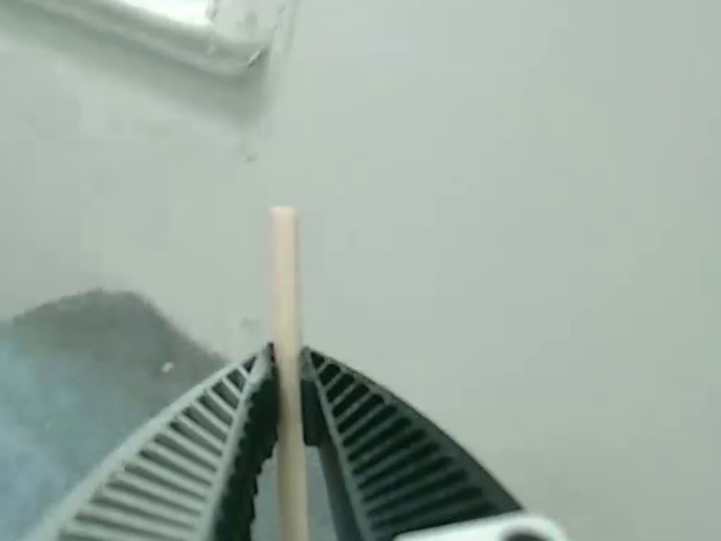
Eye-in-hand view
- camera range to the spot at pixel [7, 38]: 71.9 cm
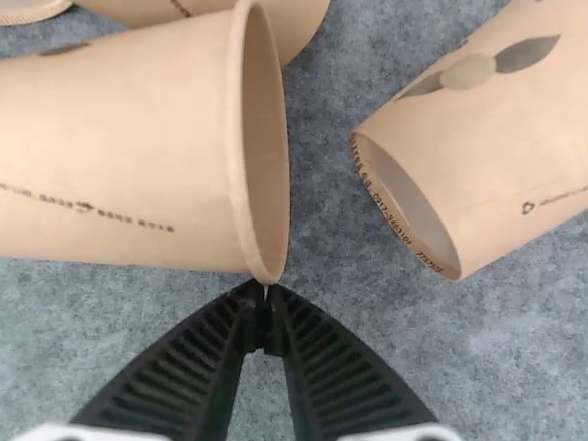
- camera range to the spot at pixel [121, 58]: 9.3 cm
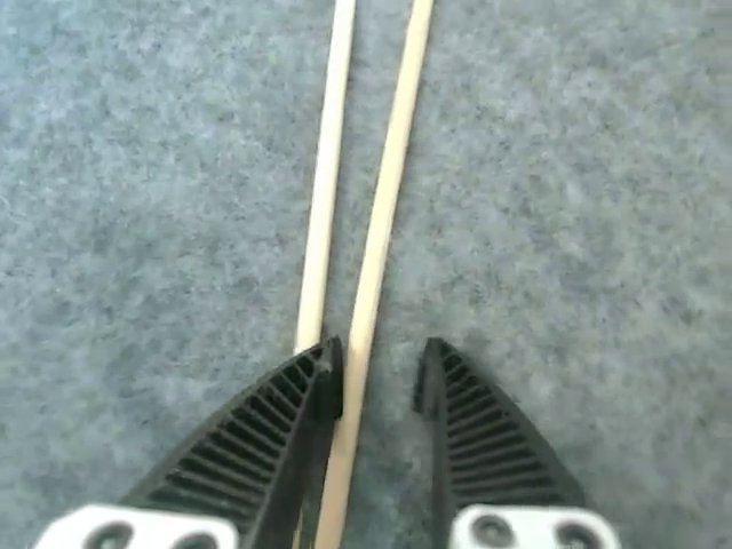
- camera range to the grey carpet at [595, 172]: 14.6 cm
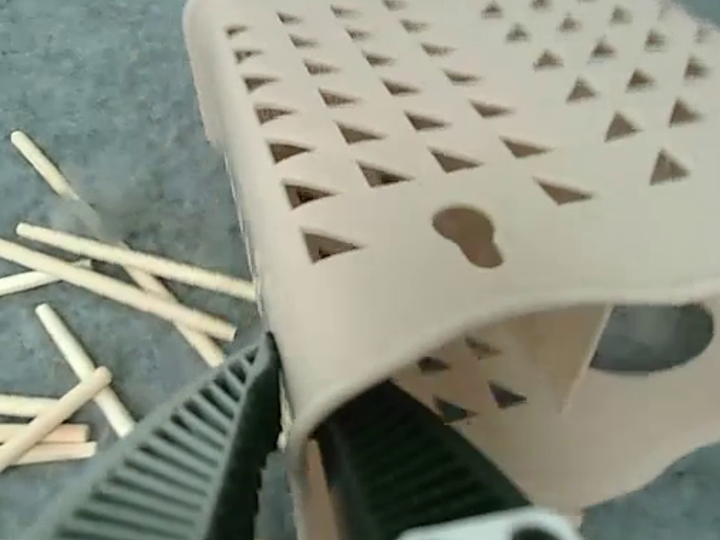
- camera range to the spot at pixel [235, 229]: 24.8 cm
